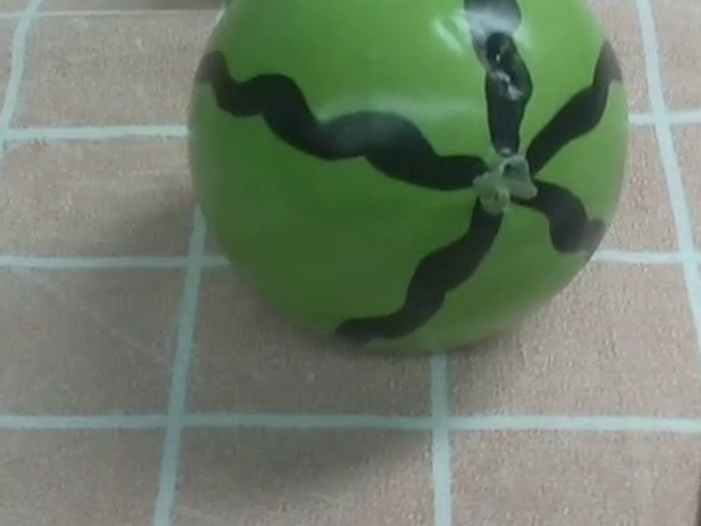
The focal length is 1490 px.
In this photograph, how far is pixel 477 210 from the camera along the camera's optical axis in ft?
0.78

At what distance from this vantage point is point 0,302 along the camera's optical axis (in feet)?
1.00

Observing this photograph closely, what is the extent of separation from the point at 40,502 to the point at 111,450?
1.6cm

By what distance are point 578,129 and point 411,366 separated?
0.07 meters

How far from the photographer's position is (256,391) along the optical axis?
0.29m

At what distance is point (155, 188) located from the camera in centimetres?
32.6

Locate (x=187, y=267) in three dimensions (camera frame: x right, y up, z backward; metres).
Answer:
(-0.034, -0.001, -0.309)

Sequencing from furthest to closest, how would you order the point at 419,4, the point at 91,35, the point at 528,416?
the point at 91,35
the point at 528,416
the point at 419,4

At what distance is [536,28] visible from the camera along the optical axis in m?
0.24

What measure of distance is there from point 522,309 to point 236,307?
6.6 cm

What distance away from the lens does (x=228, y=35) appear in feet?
0.83

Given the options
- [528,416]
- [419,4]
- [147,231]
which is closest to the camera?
[419,4]

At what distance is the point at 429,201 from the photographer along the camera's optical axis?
0.777ft

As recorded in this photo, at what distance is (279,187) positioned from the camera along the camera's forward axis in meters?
0.24

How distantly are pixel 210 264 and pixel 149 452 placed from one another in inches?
1.86

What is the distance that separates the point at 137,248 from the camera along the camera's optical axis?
314 mm

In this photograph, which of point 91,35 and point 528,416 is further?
point 91,35

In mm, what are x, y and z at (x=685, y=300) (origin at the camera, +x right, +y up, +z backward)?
(64, -7, -298)

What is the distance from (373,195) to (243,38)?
0.119 feet

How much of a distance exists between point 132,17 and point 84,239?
0.250ft

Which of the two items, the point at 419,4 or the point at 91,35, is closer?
the point at 419,4

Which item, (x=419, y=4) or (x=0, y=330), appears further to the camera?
(x=0, y=330)

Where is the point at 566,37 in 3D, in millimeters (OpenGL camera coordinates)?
(35, 37, -244)
